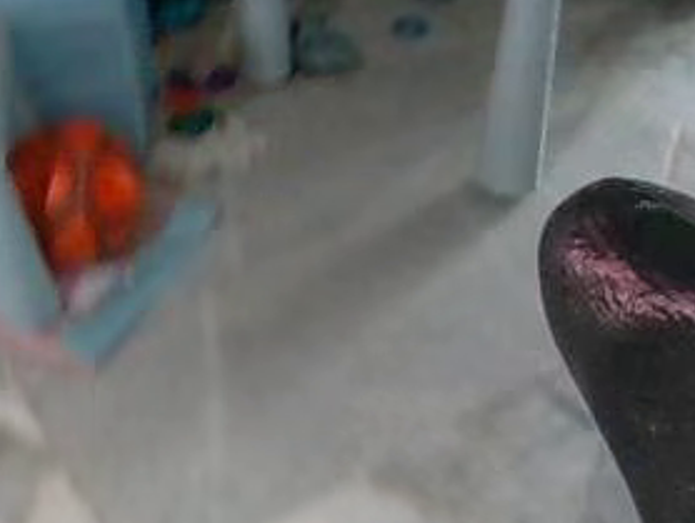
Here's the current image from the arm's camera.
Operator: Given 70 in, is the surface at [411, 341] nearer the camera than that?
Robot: yes
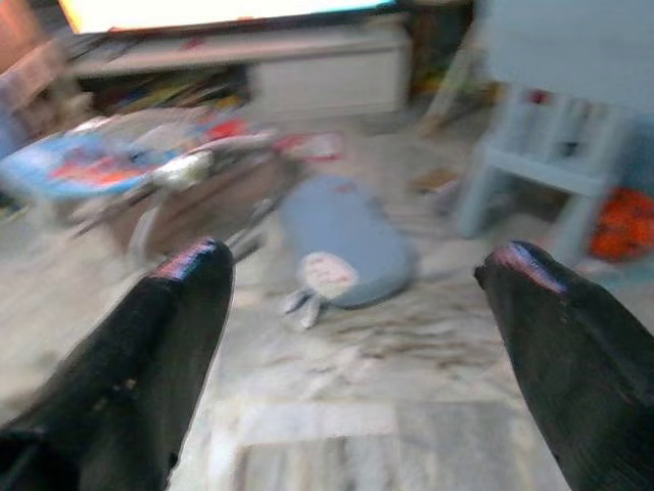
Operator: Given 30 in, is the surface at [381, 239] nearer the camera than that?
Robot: no
